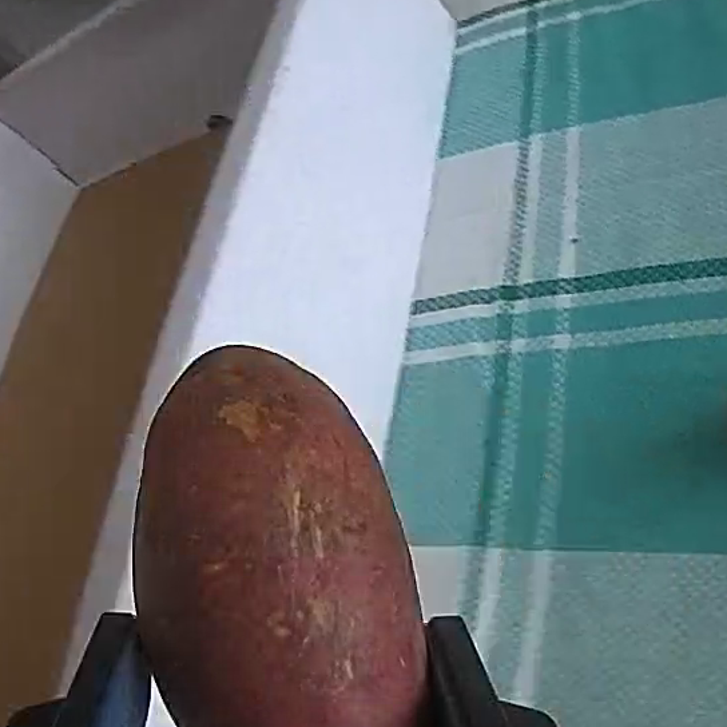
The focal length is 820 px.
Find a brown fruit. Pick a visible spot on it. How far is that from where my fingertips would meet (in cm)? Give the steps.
Where the fingertips would meet: at (284, 653), depth ≈ 12.9 cm
Brown fruit: at (282, 638), depth ≈ 10.5 cm
Forward = object depth − fingertip depth = 10.5 − 12.9 = -2.4 cm
Right of the fingertips ≈ 0.0 cm
Down from the fingertips ≈ -0.9 cm
Total distance = √(forward² + right² + down²) = √((-2.4)² + 0.0² + (-0.9)²) = 2.6 cm
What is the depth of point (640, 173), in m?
0.264
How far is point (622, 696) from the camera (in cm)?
20.0
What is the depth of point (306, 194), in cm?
26.7
